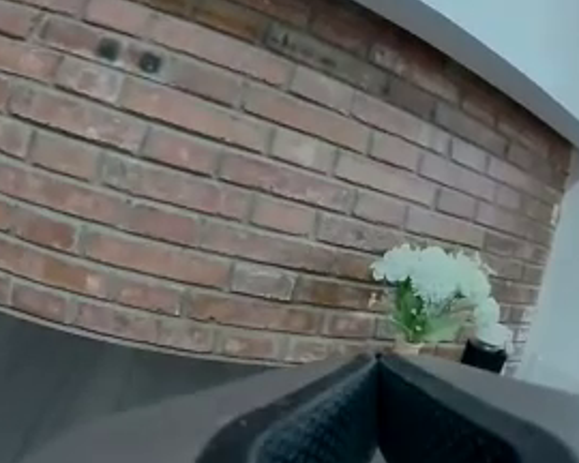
What's the 3D distance the spot at (269, 18) to the spot at (142, 254)?
A: 168 cm
B: 22 cm
C: 86 cm
D: 44 cm
D
Let me know the depth of the spot at (468, 260).
A: 60 cm
B: 28 cm
C: 41 cm
C
Say the depth of the spot at (535, 245).
A: 20 cm
B: 38 cm
C: 72 cm
C
